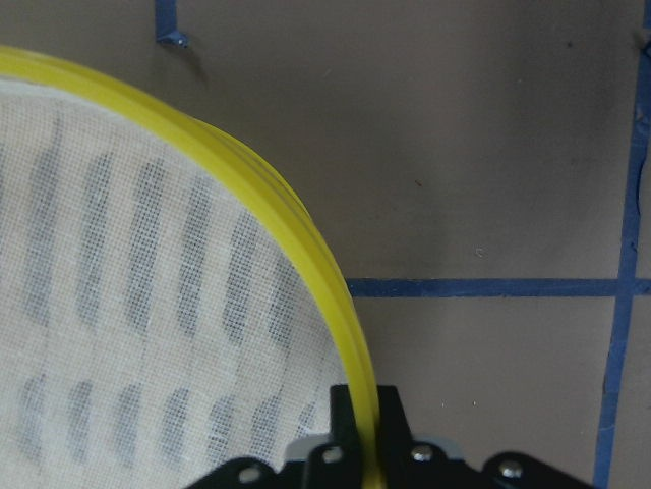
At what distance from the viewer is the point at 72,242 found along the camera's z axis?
0.502ft

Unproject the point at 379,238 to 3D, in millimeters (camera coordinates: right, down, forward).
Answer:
(27, -3, 246)

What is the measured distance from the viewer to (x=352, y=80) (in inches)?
9.17

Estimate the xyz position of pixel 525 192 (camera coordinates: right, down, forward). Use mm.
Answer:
(104, -28, 248)

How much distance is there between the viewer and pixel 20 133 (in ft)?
0.470

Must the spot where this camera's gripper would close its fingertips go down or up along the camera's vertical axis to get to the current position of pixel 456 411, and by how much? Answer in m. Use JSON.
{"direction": "down", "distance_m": 0.035}

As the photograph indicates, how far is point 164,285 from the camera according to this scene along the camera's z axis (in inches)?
6.16

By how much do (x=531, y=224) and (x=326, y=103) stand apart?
0.411ft

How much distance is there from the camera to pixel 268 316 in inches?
6.16

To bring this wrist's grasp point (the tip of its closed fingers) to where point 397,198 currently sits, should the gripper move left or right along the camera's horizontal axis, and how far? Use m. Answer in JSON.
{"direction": "right", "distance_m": 0.024}

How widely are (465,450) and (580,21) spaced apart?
237mm

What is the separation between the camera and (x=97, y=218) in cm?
15.1

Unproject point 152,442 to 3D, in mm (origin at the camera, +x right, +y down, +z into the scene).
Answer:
(-61, 69, 165)

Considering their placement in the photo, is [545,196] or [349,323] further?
[545,196]

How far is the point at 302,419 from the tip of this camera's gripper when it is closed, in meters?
0.020

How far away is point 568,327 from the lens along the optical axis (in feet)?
0.860

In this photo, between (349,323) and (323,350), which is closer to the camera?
(349,323)

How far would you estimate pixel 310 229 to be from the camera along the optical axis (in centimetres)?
12.7

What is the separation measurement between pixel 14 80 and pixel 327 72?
140 millimetres

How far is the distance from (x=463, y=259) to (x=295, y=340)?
5.05 inches

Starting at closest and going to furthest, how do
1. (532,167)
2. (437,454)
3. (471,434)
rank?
1. (437,454)
2. (532,167)
3. (471,434)

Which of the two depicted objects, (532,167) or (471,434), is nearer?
(532,167)

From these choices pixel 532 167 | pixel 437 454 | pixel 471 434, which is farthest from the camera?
pixel 471 434

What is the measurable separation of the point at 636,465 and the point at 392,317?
6.97 inches

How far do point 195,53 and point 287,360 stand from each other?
0.154 metres

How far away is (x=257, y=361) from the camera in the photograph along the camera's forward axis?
0.160 m

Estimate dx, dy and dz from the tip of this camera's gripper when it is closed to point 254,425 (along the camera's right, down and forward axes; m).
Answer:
(-0.037, 0.005, 0.004)
